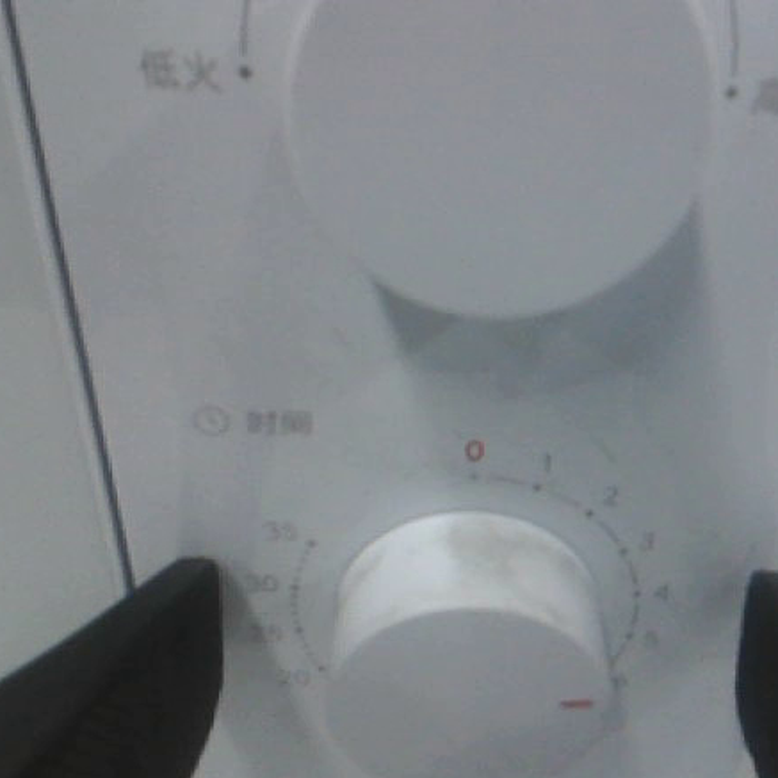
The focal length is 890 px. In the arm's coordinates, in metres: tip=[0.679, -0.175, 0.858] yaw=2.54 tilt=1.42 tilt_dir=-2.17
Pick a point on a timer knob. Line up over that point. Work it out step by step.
Timer knob: pixel (463, 641)
Spot straight below the gripper: (491, 626)
Offset right in the image ~ -0.003 m
Offset up in the image ~ -0.013 m
Image right, in the arm's axes = (cos(yaw), sin(yaw)) = (cos(2.54), sin(2.54)) = (-0.824, 0.566)
Image up, in the arm's axes = (-sin(yaw), cos(yaw)) = (-0.566, -0.824)
Move = offset right * image right + offset up * image up = -0.003 * (-0.824, 0.566) + (-0.013) * (-0.566, -0.824) = (0.010, 0.009) m
New position = tip + move = (0.679, -0.175) + (0.010, 0.009) = (0.689, -0.166) m
Length of the move = sqrt(0.010**2 + 0.009**2) = 0.013 m
Lined up before the move (within 0.02 m)? 0.013 < 0.02, so yes
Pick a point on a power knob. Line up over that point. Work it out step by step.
Power knob: pixel (499, 143)
Spot straight below the gripper: (491, 626)
Offset right in the image ~ 0.000 m
Offset up in the image ~ -0.014 m, ignoring height (the point only appears above the landing spot because of the viewpoint)
Image right, in the arm's axes = (cos(yaw), sin(yaw)) = (cos(2.54), sin(2.54)) = (-0.824, 0.566)
Image up, in the arm's axes = (-sin(yaw), cos(yaw)) = (-0.566, -0.824)
Move = offset right * image right + offset up * image up = 0.000 * (-0.824, 0.566) + (-0.014) * (-0.566, -0.824) = (0.008, 0.012) m
New position = tip + move = (0.679, -0.175) + (0.008, 0.012) = (0.687, -0.163) m
Length of the move = sqrt(0.008**2 + 0.012**2) = 0.014 m
Lined up before the move (within 0.02 m)? 0.014 < 0.02, so yes
